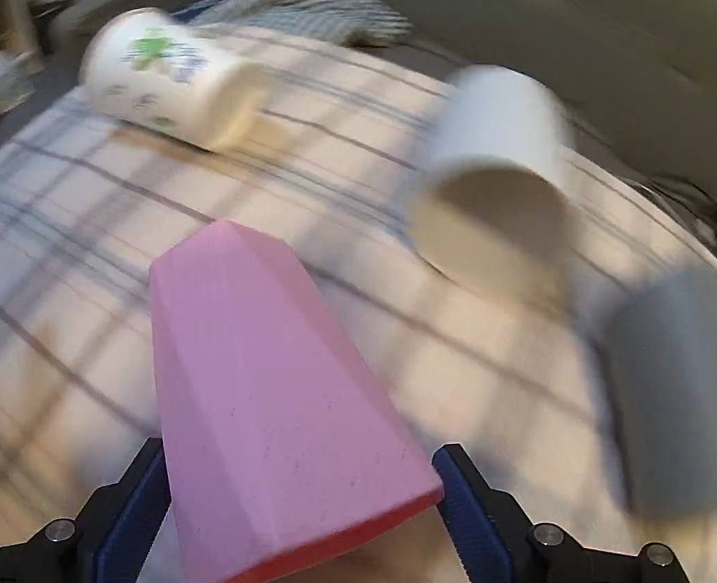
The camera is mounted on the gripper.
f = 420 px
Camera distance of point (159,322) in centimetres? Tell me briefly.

Estimated at 10.1cm.

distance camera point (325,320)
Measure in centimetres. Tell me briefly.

About 10.2cm.

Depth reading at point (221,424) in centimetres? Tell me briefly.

8.0cm or so.

